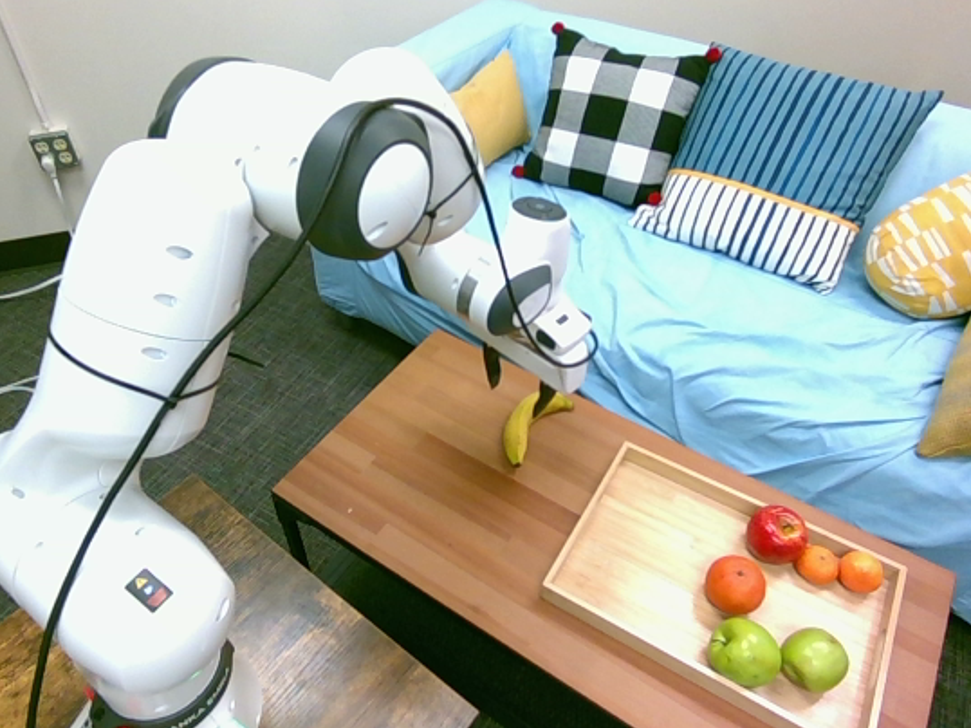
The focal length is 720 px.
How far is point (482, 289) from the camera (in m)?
0.852
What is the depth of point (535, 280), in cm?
85.7
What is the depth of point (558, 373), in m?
0.996
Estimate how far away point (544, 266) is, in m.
0.874
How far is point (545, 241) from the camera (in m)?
0.869
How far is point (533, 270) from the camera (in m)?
0.861
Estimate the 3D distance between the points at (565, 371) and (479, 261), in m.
0.211
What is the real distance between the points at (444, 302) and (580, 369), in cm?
22.4
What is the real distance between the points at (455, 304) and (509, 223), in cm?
11.8
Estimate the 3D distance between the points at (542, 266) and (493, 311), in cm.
8.6
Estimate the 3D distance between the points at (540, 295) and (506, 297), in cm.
5.5
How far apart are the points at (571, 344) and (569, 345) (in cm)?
0.3
